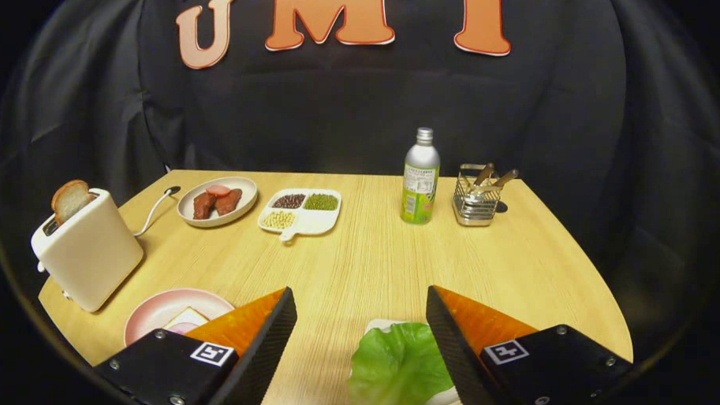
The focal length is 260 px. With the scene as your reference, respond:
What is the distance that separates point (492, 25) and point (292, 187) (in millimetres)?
729

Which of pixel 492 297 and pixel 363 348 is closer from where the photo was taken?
pixel 363 348

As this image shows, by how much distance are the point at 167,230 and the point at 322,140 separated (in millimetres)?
527

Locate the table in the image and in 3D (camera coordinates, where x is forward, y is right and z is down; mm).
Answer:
(356, 263), at (402, -5, 112)

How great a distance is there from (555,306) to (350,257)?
0.342m

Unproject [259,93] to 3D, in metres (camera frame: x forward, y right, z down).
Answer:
(0.708, -0.323, -0.391)

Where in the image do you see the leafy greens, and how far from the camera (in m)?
[397, 370], 0.222 m

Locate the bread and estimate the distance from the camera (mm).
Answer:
(188,317), 253 mm

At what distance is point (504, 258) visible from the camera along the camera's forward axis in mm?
380

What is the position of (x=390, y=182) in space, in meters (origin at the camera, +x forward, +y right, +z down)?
(0.663, 0.079, -0.059)

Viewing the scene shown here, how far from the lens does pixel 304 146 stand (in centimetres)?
78.7

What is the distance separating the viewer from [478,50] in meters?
0.501

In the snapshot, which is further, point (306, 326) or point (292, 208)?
point (292, 208)

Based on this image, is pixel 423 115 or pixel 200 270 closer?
pixel 200 270

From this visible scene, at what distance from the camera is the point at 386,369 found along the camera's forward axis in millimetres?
224

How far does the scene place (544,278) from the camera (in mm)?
323

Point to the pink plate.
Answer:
(155, 310)

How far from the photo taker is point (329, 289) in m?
0.354

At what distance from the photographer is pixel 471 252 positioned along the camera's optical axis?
404 mm

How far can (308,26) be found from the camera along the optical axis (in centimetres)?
54.5

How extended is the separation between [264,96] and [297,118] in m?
0.143

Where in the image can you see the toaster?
(87, 251)
